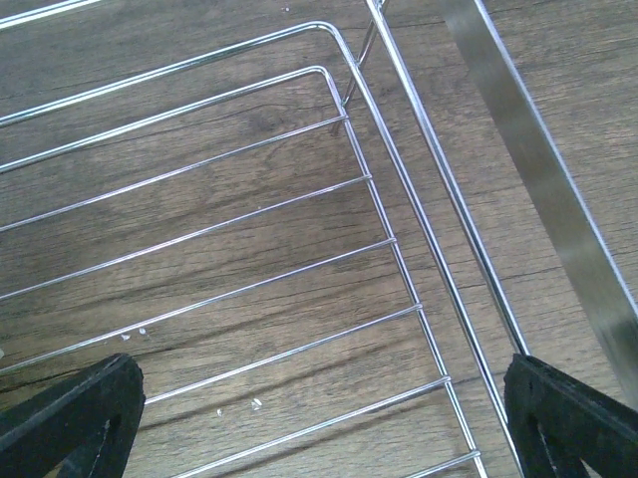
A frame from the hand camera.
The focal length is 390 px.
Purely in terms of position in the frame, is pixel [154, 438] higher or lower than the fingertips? Lower.
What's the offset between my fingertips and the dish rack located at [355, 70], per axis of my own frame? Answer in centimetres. 1.2 cm to the right, then 6.7 cm up, then 9.4 cm forward.
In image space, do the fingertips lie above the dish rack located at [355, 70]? No.
